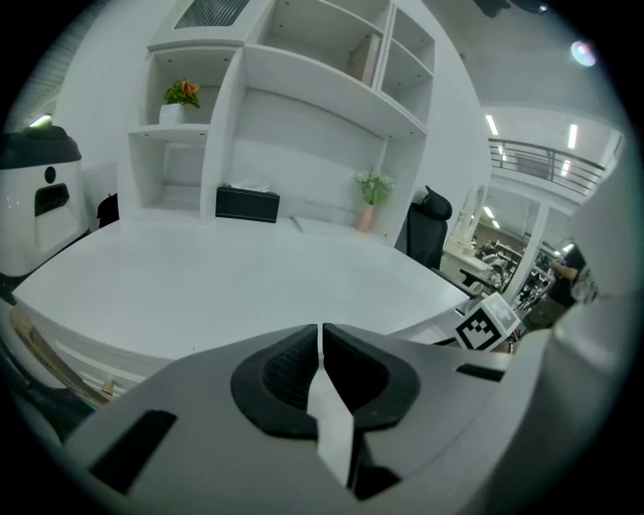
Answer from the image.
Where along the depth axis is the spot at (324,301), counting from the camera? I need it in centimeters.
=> Looks like 20.6 cm.
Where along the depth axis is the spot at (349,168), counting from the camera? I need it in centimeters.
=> Looks like 66.1 cm.
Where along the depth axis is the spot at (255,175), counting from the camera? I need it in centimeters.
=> Looks like 54.5 cm.
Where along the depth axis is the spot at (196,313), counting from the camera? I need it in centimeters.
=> Looks like 12.7 cm.
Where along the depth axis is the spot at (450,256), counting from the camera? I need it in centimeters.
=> Looks like 120.5 cm.
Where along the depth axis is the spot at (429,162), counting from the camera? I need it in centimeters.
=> Looks like 76.7 cm.
